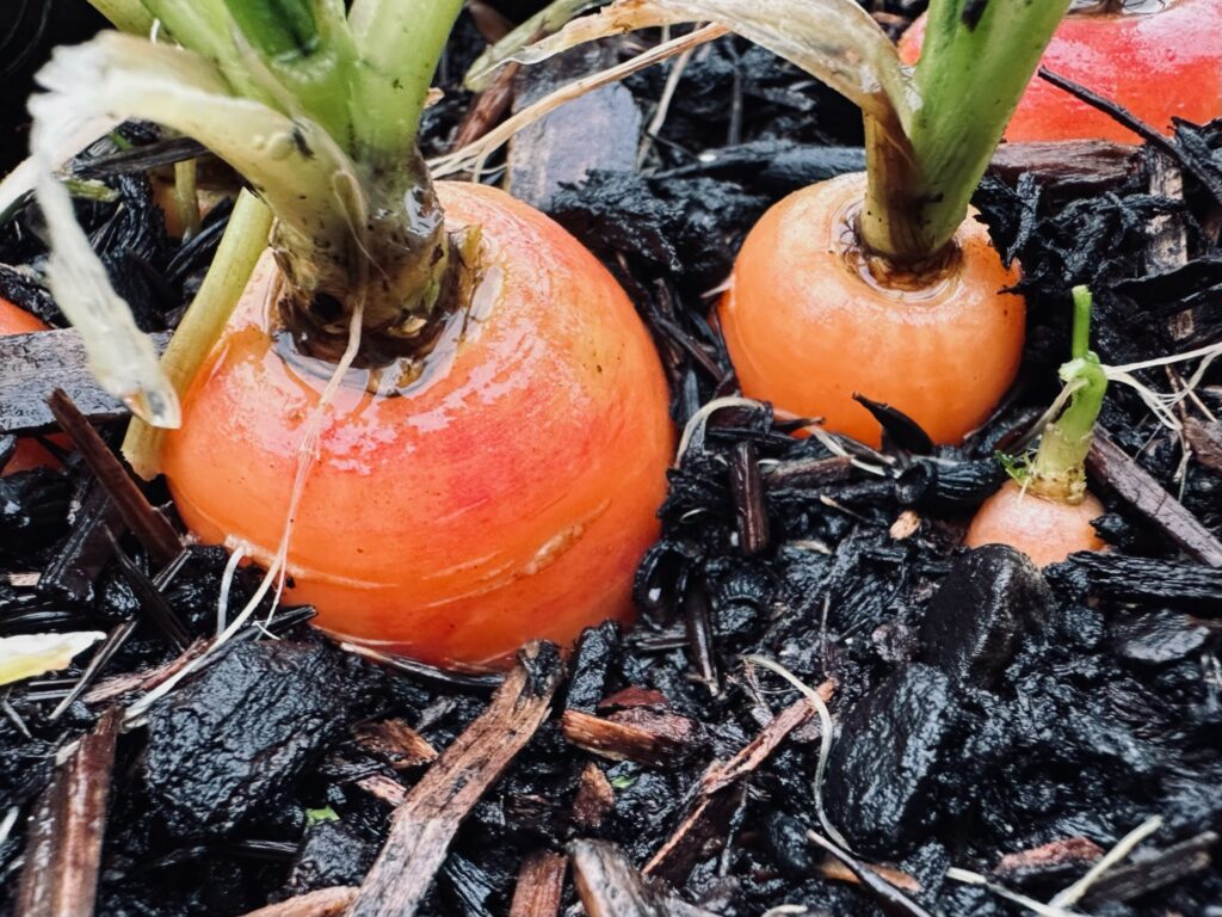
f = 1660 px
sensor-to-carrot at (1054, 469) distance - 135 mm.
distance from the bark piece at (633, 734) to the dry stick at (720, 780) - 8 mm.
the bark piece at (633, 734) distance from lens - 131 mm.
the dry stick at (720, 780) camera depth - 128 mm.
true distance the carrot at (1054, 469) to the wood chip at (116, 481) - 76 mm.
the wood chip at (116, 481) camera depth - 134 mm.
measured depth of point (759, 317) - 147 mm.
